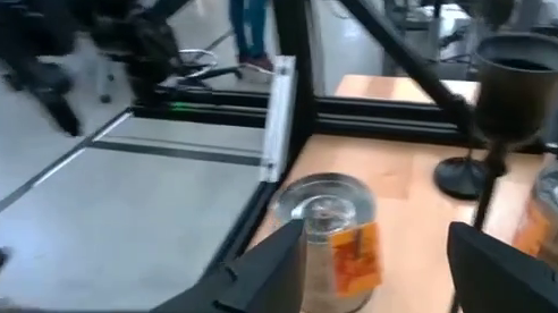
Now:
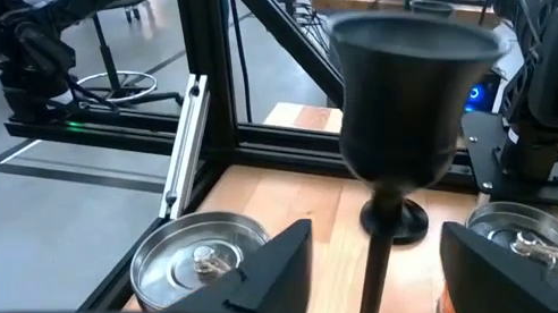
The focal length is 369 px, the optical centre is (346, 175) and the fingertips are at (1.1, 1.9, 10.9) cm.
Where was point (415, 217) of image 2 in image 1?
[483, 175]
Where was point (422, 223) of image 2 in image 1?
[485, 181]
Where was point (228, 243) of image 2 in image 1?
[337, 197]
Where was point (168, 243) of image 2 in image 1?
[291, 197]
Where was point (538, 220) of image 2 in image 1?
out of view
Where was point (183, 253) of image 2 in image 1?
[305, 204]
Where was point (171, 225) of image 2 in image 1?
[293, 183]
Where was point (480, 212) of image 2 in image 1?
[548, 169]
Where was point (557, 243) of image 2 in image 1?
out of view
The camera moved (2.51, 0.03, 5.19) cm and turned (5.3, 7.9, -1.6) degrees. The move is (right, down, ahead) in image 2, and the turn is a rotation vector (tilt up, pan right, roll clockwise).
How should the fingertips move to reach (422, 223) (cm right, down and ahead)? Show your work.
In image 1: (485, 181)
Lens distortion: small, but the shift is too small to rely on once the turn is undone
Depth by eye ~ 36.0 cm
Right of the camera = (x - centre x) * depth / focal length = (422 - 346) * 36.0 / 369 = 7.4 cm
Down from the camera = (y - centre y) * depth / focal length = (223 - 175) * 36.0 / 369 = 4.7 cm
Offset = (right, down, depth) - fingertips = (7.4, 4.7, 36.0) - (1.1, 1.9, 10.9) = (6.3, 2.8, 25.1) cm
Between the fingers? no
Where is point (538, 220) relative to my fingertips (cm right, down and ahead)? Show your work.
In image 1: out of view, so can't triangulate
Depth by eye ~ 24.4 cm
Right of the camera = (x - centre x) * depth / focal length = (538 - 346) * 24.4 / 369 = 12.7 cm
Down from the camera = (y - centre y) * depth / focal length = (220 - 175) * 24.4 / 369 = 3.0 cm
Offset = (right, down, depth) - fingertips = (12.7, 3.0, 24.4) - (1.1, 1.9, 10.9) = (11.6, 1.1, 13.5) cm
Between the fingers? no
